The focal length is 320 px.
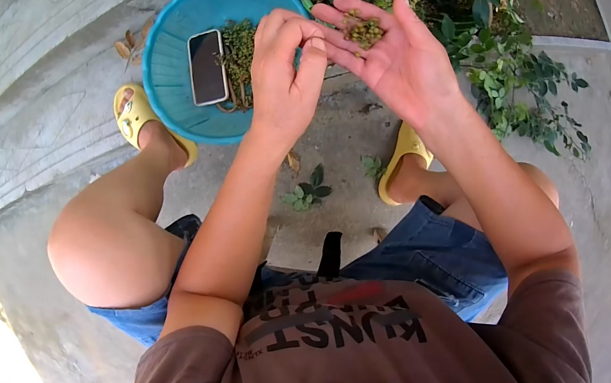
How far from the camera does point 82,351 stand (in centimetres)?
102.8

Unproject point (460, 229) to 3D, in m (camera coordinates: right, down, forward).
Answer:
(0.211, 0.048, 0.392)

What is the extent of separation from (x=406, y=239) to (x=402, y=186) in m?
0.290

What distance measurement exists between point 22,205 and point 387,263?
4.427 ft

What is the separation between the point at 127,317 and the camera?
31.2 centimetres

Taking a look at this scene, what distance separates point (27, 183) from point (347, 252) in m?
1.031

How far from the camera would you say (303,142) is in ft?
2.765

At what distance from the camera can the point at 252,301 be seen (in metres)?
0.396

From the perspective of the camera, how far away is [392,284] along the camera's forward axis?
1.212 ft

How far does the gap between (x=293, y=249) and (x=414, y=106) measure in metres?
0.669

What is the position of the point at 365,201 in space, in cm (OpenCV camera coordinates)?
(16.3, 2.7, 85.4)

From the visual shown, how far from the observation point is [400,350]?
0.823ft

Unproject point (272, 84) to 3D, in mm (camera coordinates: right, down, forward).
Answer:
(-26, -87, 248)

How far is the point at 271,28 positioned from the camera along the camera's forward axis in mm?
248

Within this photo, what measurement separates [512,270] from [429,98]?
0.715 feet

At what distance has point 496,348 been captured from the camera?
0.722ft

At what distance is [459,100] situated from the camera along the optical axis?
0.814 feet

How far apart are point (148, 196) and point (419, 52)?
1.310 ft
